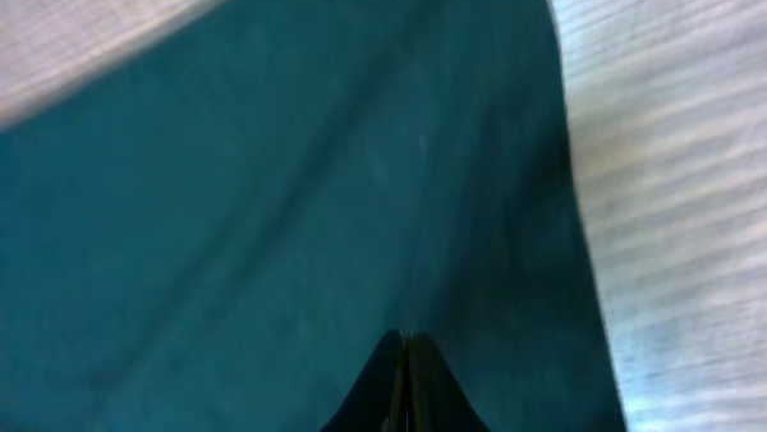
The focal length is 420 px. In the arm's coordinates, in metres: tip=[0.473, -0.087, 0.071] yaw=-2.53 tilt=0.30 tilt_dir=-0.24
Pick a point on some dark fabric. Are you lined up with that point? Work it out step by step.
Dark fabric: at (290, 193)
Where the gripper would land: (444, 248)
Error right in the picture: about -0.068 m
Error up in the picture: about 0.020 m
Picture right, in the arm's axes = (cos(yaw), sin(yaw)) = (cos(-2.53), sin(-2.53)) = (-0.819, -0.574)
Picture up, in the arm's axes = (-sin(yaw), cos(yaw)) = (0.574, -0.819)
Move = error right * picture right + error up * picture up = -0.068 * (-0.819, -0.574) + 0.020 * (0.574, -0.819) = (0.067, 0.023) m
Goal = tip + move = (0.473, -0.087) + (0.067, 0.023) = (0.540, -0.064) m
Distance to move = sqrt(0.067^2 + 0.023^2) = 0.071 m
Lined up (within 0.02 m)? 0.071 >= 0.02, so no
